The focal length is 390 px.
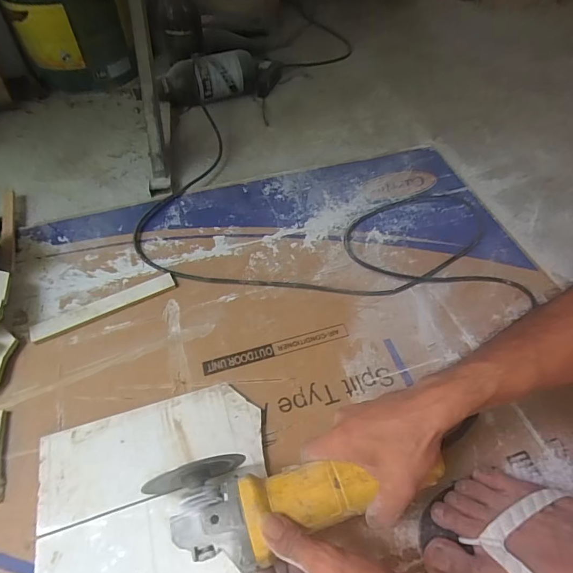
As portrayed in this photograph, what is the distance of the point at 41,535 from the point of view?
39.5 centimetres

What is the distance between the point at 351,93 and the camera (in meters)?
0.94

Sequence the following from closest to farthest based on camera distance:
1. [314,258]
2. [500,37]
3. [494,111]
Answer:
[314,258]
[494,111]
[500,37]

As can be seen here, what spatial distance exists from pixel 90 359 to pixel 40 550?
0.669ft

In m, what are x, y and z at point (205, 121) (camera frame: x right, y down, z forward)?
(-0.169, -0.344, 0.792)

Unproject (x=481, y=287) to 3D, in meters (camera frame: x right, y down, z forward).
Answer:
(0.293, 0.000, 0.599)

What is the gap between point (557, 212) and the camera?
0.71 metres

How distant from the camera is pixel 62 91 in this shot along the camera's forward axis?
87.5 cm

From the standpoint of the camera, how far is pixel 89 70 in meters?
0.85

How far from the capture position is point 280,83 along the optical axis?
0.95 metres

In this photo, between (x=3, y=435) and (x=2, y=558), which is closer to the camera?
(x=2, y=558)

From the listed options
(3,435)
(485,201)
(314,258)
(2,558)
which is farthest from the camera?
(485,201)

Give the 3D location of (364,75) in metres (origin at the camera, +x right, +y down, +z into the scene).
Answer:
(0.206, -0.562, 1.017)

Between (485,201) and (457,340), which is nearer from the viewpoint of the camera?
(457,340)

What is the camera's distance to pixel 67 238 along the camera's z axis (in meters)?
0.62

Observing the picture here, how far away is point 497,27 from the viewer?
3.727 ft

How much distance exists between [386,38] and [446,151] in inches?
24.69

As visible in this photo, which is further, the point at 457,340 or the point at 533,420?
the point at 457,340

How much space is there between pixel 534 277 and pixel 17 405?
740 millimetres

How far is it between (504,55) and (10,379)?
4.280ft

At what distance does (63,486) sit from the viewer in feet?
1.38

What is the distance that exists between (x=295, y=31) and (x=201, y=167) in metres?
0.65

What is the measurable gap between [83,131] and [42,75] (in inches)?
8.31
